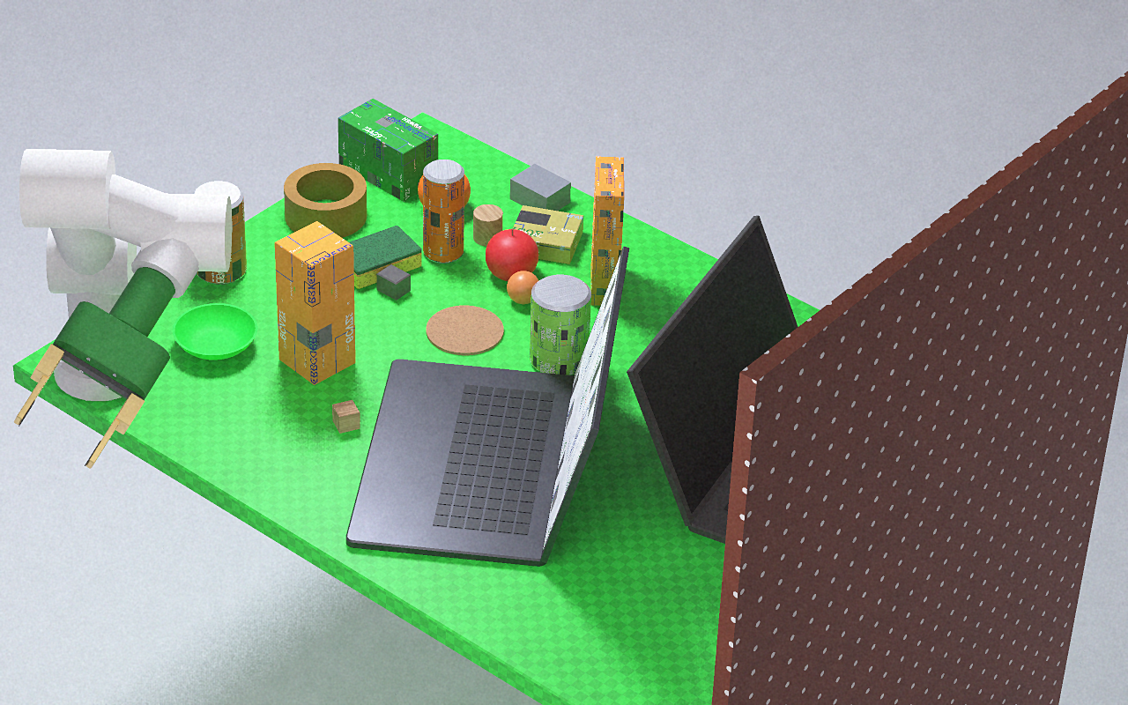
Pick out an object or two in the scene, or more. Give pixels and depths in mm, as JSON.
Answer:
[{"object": "can", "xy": [559, 323], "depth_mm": 3624}, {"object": "box", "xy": [552, 232], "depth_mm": 3874}]

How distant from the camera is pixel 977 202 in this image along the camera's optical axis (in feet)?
9.88

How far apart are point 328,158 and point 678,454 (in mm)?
1965

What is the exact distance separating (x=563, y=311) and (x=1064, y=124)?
0.74 metres

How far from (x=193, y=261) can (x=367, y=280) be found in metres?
0.46

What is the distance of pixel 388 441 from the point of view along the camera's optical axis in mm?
3554

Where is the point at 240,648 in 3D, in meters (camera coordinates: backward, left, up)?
(-4.277, 0.468, -0.427)

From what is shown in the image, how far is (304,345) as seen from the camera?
3.63m

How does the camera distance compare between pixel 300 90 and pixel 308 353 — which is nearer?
pixel 308 353

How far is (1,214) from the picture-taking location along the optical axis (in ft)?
16.73

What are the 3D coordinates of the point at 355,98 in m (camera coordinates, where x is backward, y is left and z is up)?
(-5.416, 0.382, 0.465)

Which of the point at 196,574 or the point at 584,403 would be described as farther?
the point at 196,574

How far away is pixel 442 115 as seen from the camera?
17.647ft

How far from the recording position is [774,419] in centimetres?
283.6

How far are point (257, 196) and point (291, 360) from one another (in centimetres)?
153.2

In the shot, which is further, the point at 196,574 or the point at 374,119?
the point at 196,574

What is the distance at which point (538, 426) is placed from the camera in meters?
3.58

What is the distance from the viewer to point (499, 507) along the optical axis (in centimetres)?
346.5
